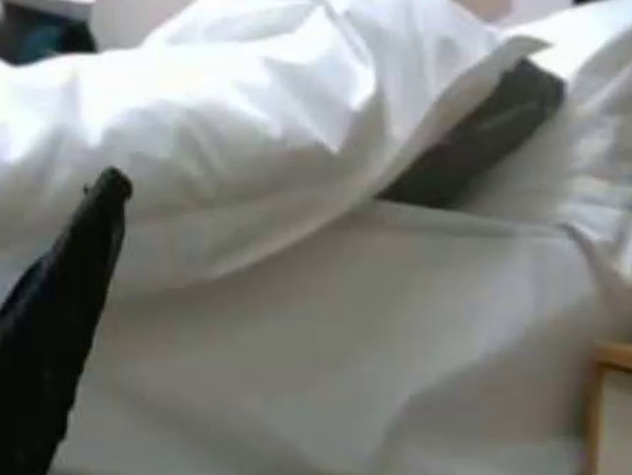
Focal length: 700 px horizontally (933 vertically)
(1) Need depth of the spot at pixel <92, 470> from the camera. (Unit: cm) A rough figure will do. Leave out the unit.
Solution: 46
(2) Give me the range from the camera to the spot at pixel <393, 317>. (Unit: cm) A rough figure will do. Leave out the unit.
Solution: 59
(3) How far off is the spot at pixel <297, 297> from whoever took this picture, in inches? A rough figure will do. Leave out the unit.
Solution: 21
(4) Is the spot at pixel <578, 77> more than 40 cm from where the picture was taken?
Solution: Yes
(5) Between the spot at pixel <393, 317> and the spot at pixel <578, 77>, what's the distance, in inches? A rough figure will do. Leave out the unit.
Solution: 16
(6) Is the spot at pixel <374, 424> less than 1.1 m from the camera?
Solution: Yes
